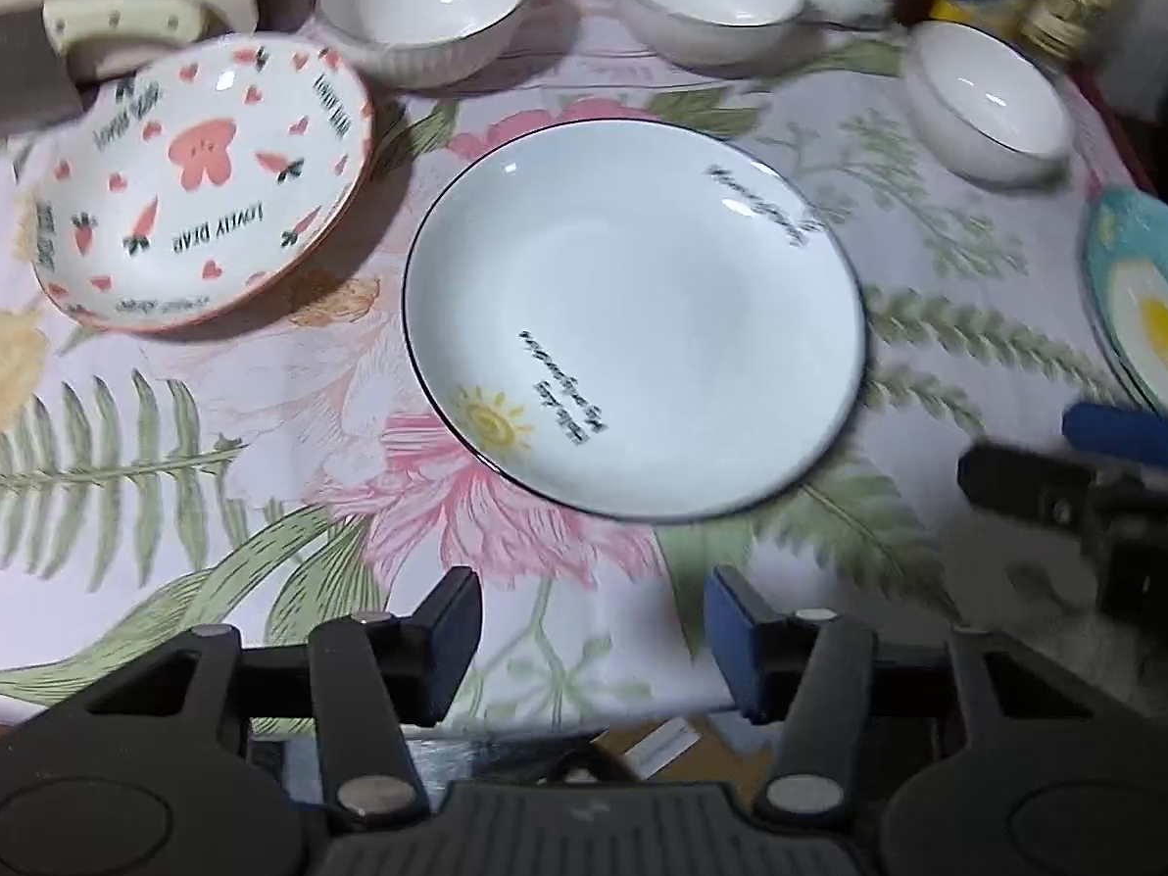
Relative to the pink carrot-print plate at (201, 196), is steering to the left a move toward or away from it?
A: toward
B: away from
A: toward

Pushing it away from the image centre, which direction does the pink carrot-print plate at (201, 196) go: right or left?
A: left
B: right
A: left

